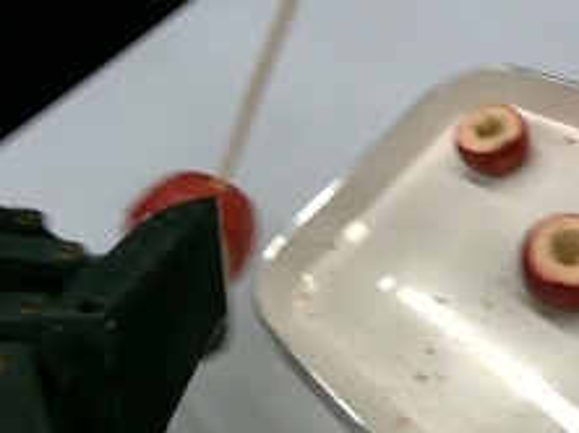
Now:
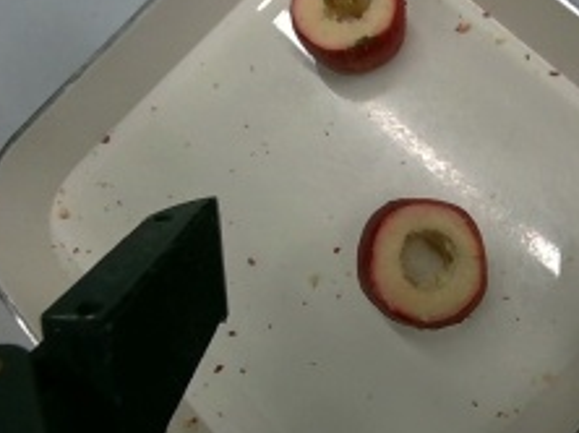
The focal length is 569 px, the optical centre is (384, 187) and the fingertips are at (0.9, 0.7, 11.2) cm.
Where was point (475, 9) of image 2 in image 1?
[576, 131]
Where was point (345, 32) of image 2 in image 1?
[490, 141]
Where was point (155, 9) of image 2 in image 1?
[359, 168]
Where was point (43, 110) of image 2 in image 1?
[288, 233]
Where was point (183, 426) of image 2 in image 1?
[393, 424]
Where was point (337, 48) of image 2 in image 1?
[487, 151]
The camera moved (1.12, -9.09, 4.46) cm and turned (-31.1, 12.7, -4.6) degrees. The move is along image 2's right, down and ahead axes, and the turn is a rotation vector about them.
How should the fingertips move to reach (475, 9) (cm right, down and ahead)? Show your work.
Same point in image 1: (576, 131)
Lens distortion: small
Corrected for the turn = (576, 131) rotated by (31.1, -12.7, 4.6) degrees = (486, -208)
Parallax in y = -208 - 9 = -217 px
Pixels from centre = -208 - 187 = -395 px
Depth = (focal length * move down - pixels from centre * move ahead) / parallax = (569 * (-9.09) - (-395) * 4.46) / (-217) = (-5172.21 - (-1761.7)) / (-217) = -3410.51 / (-217) = 15.7 cm
Right of the camera = (x - centre x) * depth / focal length = (475 - 384) * 15.7 / 569 = 2.5 cm
Down from the camera = (y - centre y) * depth / focal length = (9 - 187) * 15.7 / 569 = -4.9 cm
From the fingertips = (right, down, depth) - fingertips = (2.5, -4.9, 15.7) - (0.9, 0.7, 11.2) = (1.6, -5.6, 4.5) cm
If I closed now, would that point be between the fingertips? no
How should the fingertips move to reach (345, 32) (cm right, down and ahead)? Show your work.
Same point in image 1: (490, 141)
Lens distortion: small
Corrected for the turn = (490, 141) rotated by (31.1, -12.7, 4.6) degrees = (387, -212)
Parallax in y = -212 - 32 = -244 px
Pixels from centre = -212 - 187 = -399 px
Depth = (focal length * move down - pixels from centre * move ahead) / parallax = (569 * (-9.09) - (-399) * 4.46) / (-244) = (-5172.21 - (-1779.54)) / (-244) = -3392.67 / (-244) = 13.9 cm
Right of the camera = (x - centre x) * depth / focal length = (345 - 384) * 13.9 / 569 = -1.0 cm
Down from the camera = (y - centre y) * depth / focal length = (32 - 187) * 13.9 / 569 = -3.8 cm
From the fingertips = (right, down, depth) - fingertips = (-1.0, -3.8, 13.9) - (0.9, 0.7, 11.2) = (-1.9, -4.5, 2.7) cm
If I closed now, would that point be between the fingertips? no
